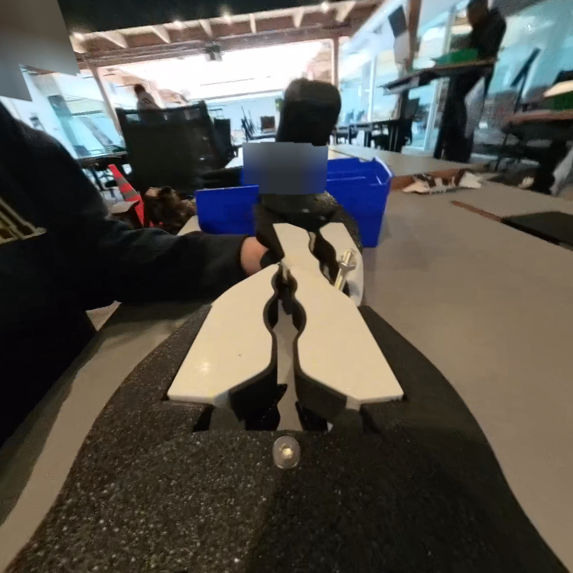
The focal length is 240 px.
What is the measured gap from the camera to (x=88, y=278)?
0.276 meters

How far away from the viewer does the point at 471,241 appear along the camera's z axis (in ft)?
1.161

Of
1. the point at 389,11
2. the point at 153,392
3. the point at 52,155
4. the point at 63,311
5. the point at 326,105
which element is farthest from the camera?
the point at 389,11

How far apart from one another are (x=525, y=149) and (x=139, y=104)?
5223 millimetres

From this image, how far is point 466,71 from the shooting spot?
2.395m

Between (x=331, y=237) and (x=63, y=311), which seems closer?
(x=331, y=237)

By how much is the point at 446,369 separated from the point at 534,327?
10.0 centimetres

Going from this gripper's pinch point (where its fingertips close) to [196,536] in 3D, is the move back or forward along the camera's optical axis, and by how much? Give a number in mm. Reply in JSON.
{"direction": "back", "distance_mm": 104}

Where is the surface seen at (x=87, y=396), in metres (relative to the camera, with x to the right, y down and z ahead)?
(-0.166, 0.092, 0.201)

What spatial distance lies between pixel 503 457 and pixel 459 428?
0.436 ft

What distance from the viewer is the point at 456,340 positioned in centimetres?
20.9

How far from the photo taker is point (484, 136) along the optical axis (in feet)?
14.588

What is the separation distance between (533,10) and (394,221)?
18.877 ft

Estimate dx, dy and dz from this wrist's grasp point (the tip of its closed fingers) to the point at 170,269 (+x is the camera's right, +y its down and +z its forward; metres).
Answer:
(-0.137, -0.010, 0.141)

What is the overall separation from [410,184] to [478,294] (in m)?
0.483

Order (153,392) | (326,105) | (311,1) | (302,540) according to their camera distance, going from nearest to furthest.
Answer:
(302,540) → (153,392) → (326,105) → (311,1)

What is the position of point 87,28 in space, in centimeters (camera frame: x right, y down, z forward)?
(-298.4, -387.1, 360.7)

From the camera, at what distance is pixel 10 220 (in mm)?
203

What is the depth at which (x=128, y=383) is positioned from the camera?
65mm

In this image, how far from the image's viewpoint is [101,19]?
3.585 metres

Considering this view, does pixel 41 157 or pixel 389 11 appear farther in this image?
pixel 389 11

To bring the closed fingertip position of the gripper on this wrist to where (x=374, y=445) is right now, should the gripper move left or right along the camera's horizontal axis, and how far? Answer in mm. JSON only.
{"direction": "right", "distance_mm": 18}

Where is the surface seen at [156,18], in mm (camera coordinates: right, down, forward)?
(-1997, -4120, 3702)

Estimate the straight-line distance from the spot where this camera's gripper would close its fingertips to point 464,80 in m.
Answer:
3.678

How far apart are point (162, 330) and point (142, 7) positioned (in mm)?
5740

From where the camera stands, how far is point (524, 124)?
155.9 centimetres
